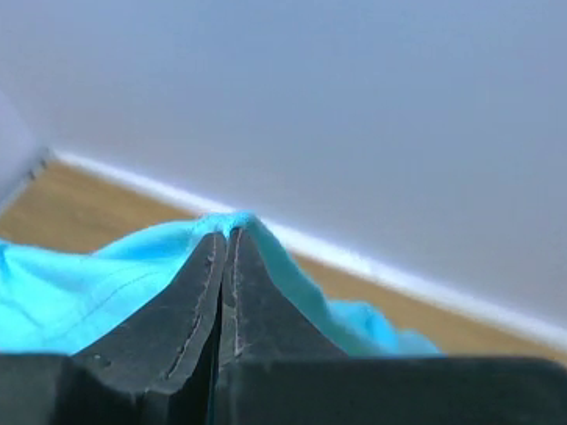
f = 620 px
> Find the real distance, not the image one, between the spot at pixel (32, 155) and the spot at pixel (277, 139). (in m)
0.588 m
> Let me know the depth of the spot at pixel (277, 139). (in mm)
677 mm
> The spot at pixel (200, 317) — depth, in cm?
9.2 cm
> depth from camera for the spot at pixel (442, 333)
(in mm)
680 mm
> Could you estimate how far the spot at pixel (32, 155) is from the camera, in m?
1.068 m
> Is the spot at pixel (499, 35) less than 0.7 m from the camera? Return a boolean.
True
